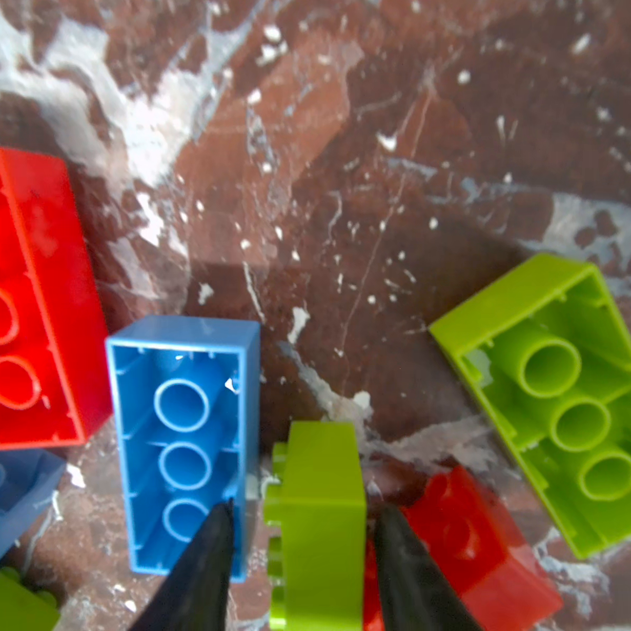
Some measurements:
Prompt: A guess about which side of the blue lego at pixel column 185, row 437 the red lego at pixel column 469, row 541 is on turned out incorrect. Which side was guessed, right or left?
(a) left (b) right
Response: a

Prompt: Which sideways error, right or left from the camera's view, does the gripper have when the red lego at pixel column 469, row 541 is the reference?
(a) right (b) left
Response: b

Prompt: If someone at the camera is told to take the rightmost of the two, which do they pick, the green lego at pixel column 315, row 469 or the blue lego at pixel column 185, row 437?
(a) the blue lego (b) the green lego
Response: b

